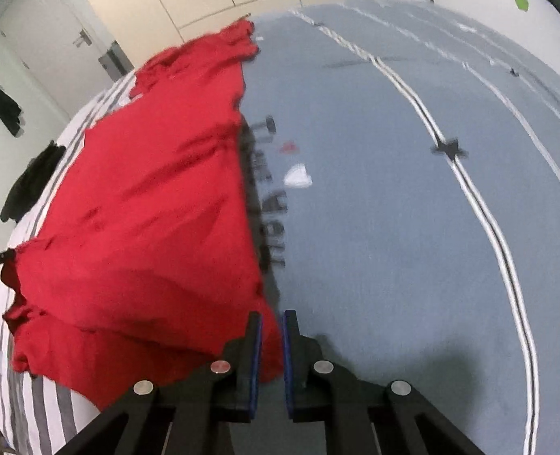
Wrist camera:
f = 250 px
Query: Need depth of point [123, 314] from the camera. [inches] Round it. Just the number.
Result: 7
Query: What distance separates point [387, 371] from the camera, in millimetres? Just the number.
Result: 125
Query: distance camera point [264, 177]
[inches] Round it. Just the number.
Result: 9
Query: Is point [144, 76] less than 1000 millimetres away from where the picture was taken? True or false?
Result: true
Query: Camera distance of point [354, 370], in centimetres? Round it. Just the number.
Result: 13
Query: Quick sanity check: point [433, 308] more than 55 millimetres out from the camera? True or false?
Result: true
